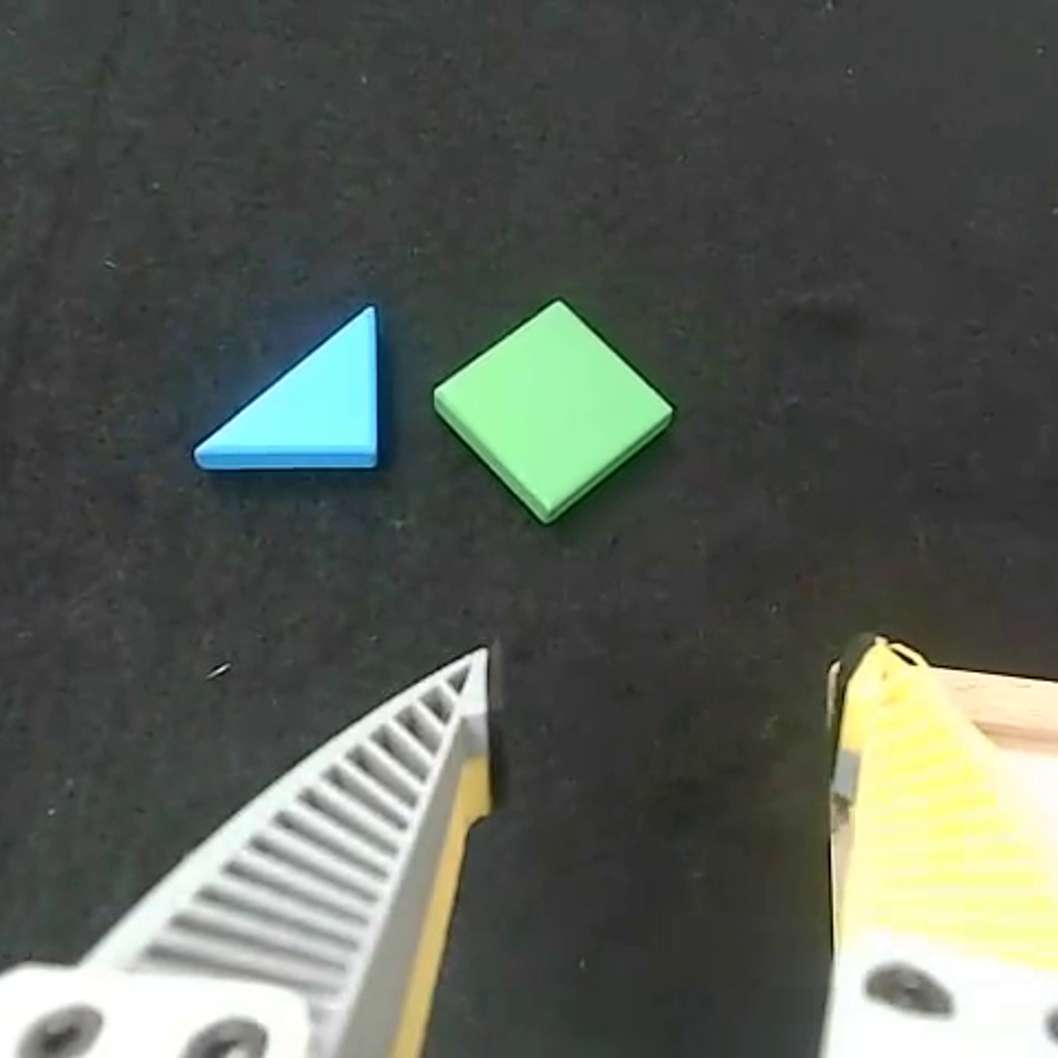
> If the blue triangle located at (307, 406) were knocked directly away from the green square located at (549, 406), would it slide toward the right or left edge of the picture?
Left
> Dragging the mouse pointer from the blue triangle located at (307, 406) to the green square located at (549, 406) in this image, which way would it move, left or right?
Right
